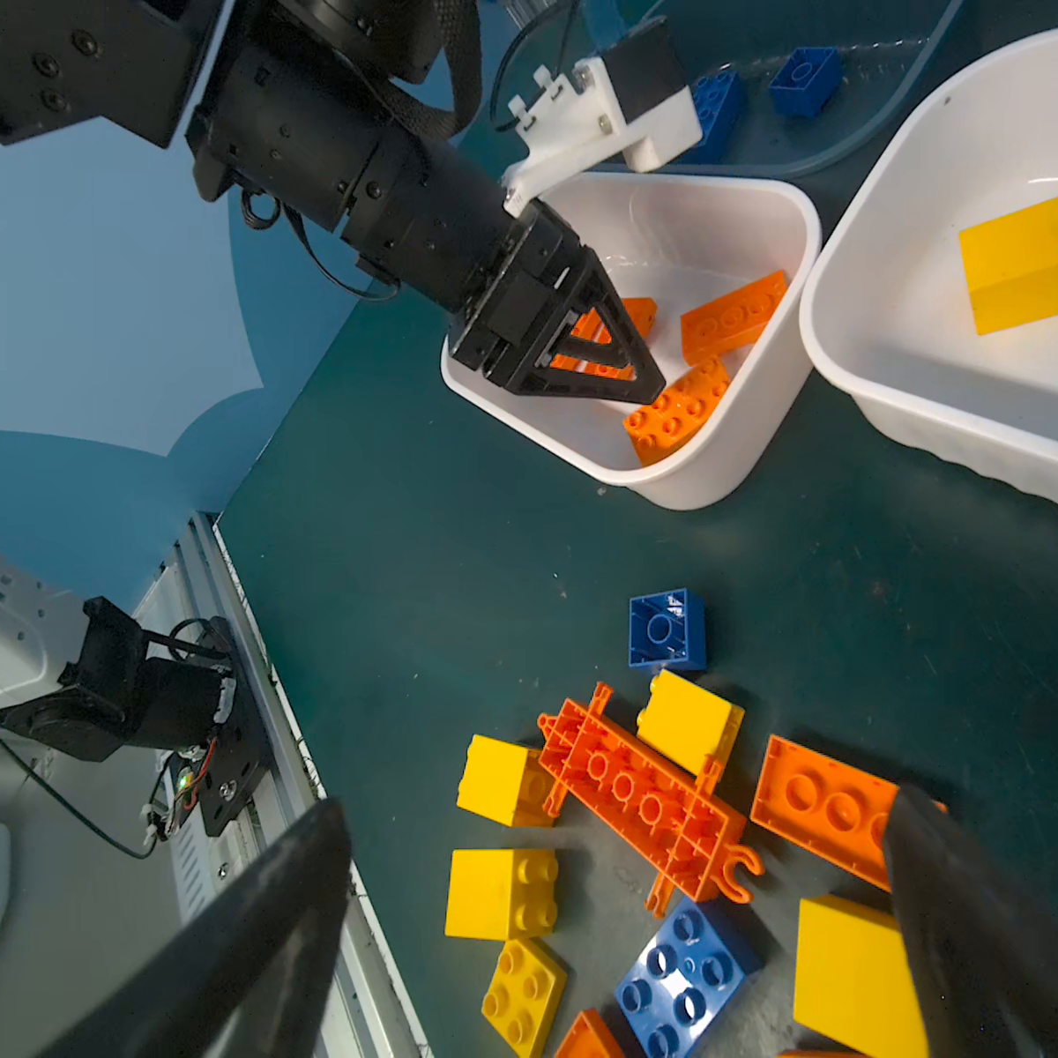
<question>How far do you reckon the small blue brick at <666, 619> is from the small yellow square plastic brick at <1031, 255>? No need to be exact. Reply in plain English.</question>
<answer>The actual distance between the small blue brick at <666, 619> and the small yellow square plastic brick at <1031, 255> is close to 21 cm.</answer>
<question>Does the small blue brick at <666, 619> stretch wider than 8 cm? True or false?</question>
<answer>False.</answer>
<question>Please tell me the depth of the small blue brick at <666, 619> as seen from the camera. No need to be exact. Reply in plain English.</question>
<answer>The range from the camera to the small blue brick at <666, 619> is 28 cm.</answer>
